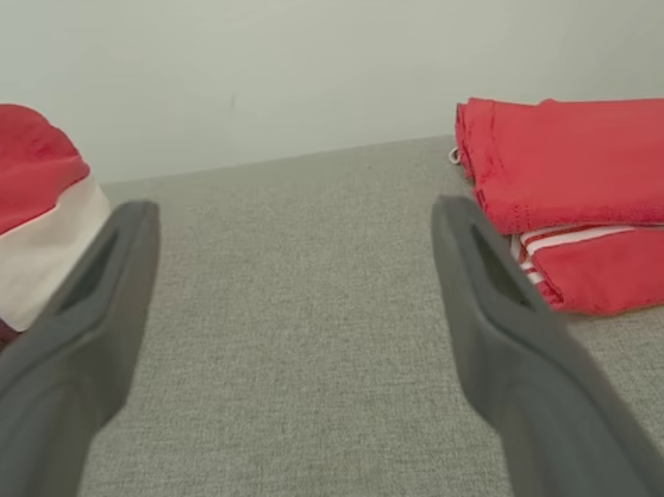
Give me the range from the camera to the spot at (499, 55). Answer: 60.0 centimeters
Please tell me the depth of the spot at (190, 360) as seen from the camera. Answer: 29.7 centimeters
I want to know how far the spot at (266, 116) is from the camera. Answer: 63.7 centimeters
Is it the case that the spot at (557, 388) is closer to the camera than the spot at (344, 74)? Answer: Yes
The spot at (190, 360) and the spot at (130, 264): distance? Answer: 20.8 centimeters
The spot at (508, 398) closer than 4 centimeters to the lens? Answer: No
From where this photo was taken, how far away is the spot at (130, 264)? Answer: 9.6 centimeters
